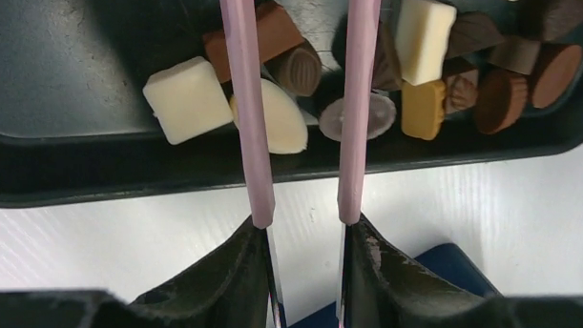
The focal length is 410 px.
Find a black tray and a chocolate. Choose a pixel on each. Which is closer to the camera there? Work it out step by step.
Black tray: at (54, 11), depth ≈ 14.2 cm
Chocolate: at (476, 35), depth ≈ 18.1 cm
Compare the depths: 14.2 < 18.1
Closer: black tray
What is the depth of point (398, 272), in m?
0.085
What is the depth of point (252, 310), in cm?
9.1
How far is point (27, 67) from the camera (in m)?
0.148
